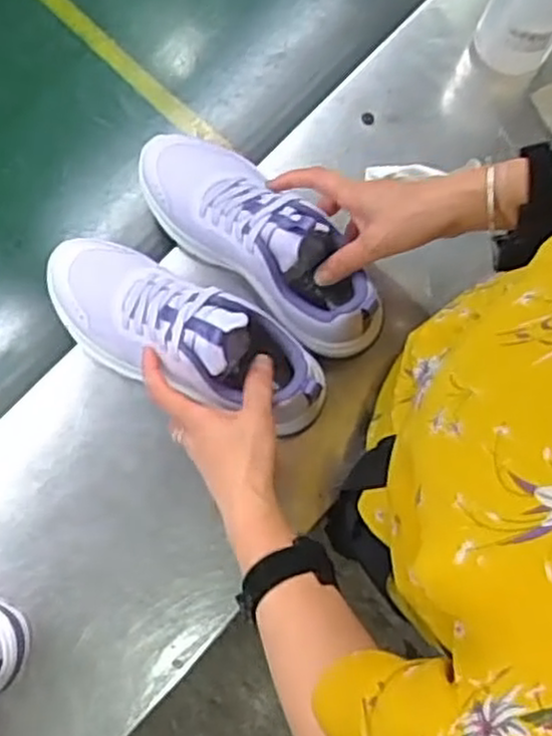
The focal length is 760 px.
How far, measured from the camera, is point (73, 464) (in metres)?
0.679

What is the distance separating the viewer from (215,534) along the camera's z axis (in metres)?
0.676

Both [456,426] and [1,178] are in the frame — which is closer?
[456,426]

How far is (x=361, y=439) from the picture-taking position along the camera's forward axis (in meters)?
0.718

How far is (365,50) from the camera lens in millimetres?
826

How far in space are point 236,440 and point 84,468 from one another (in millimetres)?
185

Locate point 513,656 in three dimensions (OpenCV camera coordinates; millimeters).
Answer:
(80, 97, 266)

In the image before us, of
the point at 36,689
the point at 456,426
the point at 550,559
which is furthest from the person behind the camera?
the point at 36,689

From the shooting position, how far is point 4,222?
2.463ft

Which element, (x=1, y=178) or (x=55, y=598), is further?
(x=1, y=178)

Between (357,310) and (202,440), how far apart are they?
0.517 ft

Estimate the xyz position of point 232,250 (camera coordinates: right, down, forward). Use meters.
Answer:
(-0.037, -0.101, 0.645)

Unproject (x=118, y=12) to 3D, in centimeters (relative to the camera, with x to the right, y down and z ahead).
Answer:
(-17.2, -39.0, 81.1)

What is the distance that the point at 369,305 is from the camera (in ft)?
1.953

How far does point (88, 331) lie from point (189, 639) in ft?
0.913

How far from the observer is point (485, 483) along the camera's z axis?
1.055ft

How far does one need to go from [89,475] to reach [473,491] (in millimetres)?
427

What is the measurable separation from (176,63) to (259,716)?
111.4cm

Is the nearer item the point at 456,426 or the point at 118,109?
the point at 456,426

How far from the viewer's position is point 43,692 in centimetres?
65.7

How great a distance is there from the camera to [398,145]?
76.6cm

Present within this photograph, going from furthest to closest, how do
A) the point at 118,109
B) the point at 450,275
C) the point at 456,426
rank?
the point at 118,109
the point at 450,275
the point at 456,426

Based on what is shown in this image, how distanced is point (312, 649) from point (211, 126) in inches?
20.87
